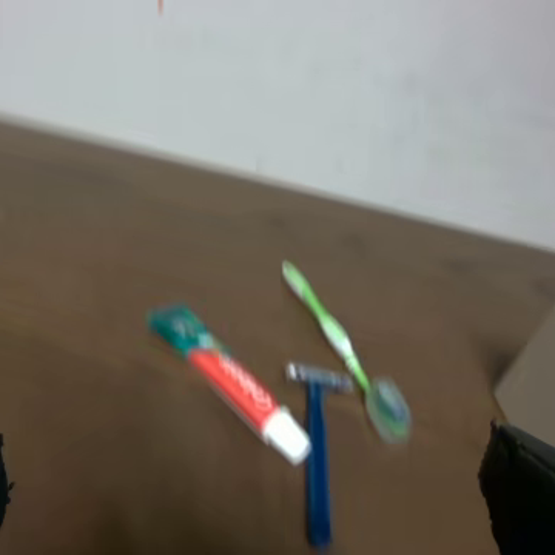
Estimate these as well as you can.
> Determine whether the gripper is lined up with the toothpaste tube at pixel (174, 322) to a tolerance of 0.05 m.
nope
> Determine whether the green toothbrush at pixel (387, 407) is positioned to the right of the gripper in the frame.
yep
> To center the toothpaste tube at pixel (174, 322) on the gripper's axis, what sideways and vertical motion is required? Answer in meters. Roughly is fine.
left 0.04 m; down 0.11 m
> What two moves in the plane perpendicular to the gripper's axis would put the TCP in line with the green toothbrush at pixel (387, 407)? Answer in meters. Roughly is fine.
right 0.10 m; down 0.14 m
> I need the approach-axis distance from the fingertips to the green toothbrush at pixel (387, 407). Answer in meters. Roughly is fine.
approximately 0.18 m
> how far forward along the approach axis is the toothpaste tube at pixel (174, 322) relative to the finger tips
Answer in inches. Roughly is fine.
approximately 9 in
